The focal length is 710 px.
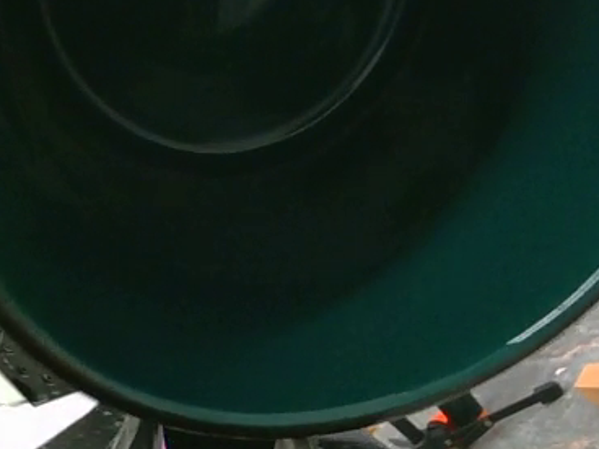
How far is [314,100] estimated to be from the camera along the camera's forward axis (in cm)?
13.6

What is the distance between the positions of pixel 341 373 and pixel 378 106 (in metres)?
0.057

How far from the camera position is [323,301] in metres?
0.113

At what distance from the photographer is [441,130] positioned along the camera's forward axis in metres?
0.126

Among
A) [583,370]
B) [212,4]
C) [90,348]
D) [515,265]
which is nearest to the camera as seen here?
[90,348]

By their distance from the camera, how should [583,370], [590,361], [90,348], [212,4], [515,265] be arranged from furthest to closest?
[590,361] → [583,370] → [212,4] → [515,265] → [90,348]

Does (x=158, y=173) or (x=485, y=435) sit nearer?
(x=158, y=173)

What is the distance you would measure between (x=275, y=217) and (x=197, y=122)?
2.4 cm

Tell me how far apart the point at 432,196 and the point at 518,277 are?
0.025 metres

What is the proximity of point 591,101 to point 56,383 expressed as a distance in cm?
28.1

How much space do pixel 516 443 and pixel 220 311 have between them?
57.3 centimetres

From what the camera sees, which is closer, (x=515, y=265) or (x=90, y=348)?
(x=90, y=348)

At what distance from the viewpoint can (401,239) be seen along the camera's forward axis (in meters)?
0.120

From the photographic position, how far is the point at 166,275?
112mm

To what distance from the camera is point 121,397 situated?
0.080 metres

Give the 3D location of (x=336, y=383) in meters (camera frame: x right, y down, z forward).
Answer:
(0.005, 0.021, 0.095)

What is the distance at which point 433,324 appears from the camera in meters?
0.103

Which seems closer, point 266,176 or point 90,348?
point 90,348

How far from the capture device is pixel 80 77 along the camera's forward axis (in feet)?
0.396

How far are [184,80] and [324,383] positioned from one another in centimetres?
6.4

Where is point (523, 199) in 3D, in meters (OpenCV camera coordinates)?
(0.033, -0.004, 0.111)

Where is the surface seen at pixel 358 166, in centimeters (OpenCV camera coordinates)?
(1.0, -1.0, 13.1)

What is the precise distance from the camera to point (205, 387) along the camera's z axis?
0.090 m
